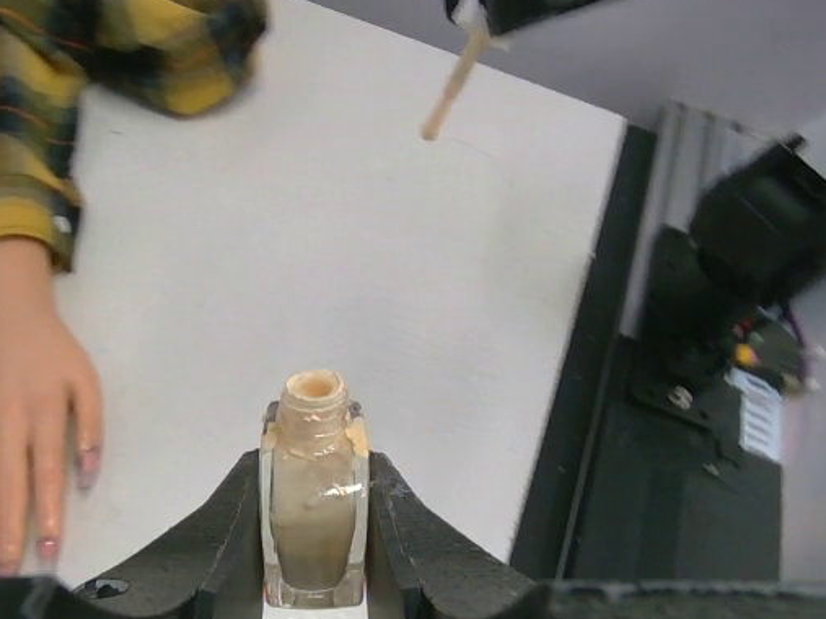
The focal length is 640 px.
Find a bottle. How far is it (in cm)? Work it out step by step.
Position in the image: (315, 435)
Opposite edges: (313, 372), (313, 606)
Apparent span = 606 - 372 = 234 px
Real span ≈ 4.6 cm
Distance from the camera = focal length × real span / apparent span = 640 × 4.6 / 234 = 12.6 cm
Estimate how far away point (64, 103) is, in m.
0.520
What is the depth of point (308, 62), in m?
0.627
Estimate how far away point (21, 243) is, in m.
0.421
